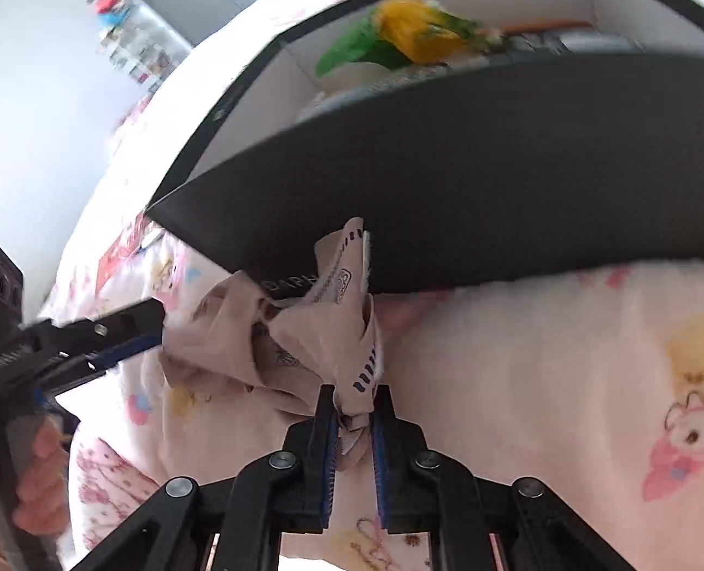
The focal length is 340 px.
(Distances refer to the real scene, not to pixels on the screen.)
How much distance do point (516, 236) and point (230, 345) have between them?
13.9cm

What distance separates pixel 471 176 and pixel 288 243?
3.59 inches

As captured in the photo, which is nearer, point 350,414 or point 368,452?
point 350,414

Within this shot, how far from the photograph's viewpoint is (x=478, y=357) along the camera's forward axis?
0.130m

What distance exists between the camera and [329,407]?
0.102 meters

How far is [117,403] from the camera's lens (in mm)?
239

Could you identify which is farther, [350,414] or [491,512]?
[350,414]

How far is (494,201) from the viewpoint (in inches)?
4.35

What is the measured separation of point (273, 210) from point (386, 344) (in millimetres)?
81

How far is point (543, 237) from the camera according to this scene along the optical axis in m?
0.119

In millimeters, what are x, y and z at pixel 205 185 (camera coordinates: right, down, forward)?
(-63, -44, 131)

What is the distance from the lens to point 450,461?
0.074 metres

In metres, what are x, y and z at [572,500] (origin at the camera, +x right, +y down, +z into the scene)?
(0.084, 0.080, 0.087)

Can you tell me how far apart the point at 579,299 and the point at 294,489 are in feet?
0.410

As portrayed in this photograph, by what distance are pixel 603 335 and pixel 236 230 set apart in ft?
0.549

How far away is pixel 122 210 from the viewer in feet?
1.586

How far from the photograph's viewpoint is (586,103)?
66 millimetres

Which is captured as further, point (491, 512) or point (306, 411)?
point (306, 411)

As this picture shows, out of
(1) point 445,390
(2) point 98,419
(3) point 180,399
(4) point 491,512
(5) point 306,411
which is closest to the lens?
(4) point 491,512

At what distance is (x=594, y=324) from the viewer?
0.106m

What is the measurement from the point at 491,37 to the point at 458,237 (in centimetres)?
17.3

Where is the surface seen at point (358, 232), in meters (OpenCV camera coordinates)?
(0.002, -0.020, 0.125)

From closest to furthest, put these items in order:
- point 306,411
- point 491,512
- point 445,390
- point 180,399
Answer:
point 491,512
point 445,390
point 306,411
point 180,399
